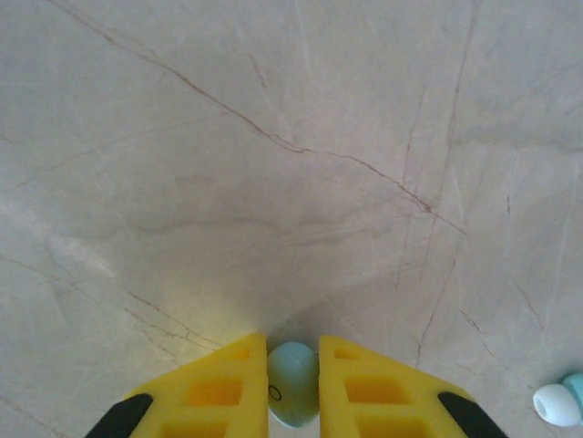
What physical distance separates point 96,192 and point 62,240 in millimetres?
13

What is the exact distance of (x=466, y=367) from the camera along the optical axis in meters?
0.111

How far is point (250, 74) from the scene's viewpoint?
7.2 cm

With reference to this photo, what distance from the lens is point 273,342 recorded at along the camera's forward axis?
0.311 ft

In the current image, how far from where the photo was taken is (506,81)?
83 millimetres

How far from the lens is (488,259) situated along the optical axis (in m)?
0.099

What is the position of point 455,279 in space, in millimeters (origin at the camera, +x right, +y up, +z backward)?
(47, -16, -99)

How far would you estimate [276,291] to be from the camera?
90 millimetres

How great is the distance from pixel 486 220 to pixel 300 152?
0.055 metres

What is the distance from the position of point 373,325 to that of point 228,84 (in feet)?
0.236

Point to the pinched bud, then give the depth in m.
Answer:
(292, 383), 0.083 m

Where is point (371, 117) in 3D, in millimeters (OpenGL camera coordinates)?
(19, 23, -80)

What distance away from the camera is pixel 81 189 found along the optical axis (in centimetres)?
7.4

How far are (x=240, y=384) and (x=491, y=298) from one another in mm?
78

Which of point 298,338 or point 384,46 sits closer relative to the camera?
point 384,46

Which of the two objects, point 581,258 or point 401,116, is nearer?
point 401,116

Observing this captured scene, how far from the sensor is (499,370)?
0.375 ft

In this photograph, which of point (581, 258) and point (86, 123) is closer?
point (86, 123)
